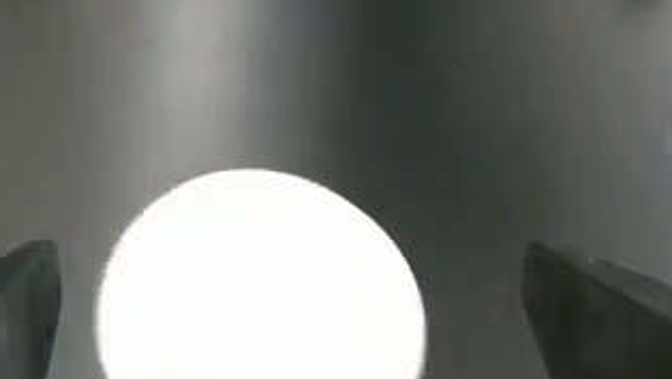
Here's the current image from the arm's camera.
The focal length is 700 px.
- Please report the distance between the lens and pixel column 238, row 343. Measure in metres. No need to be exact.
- It's roughly 0.10m from the lens.
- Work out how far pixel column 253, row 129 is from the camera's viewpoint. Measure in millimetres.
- 234mm.
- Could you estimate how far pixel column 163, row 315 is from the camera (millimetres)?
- Pixel column 163, row 315 sits about 94mm away.
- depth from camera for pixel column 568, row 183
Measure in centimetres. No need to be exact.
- I'd say 25cm.
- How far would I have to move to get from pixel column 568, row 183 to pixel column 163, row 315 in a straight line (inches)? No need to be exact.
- Around 7in.
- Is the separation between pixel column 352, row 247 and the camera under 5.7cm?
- No.
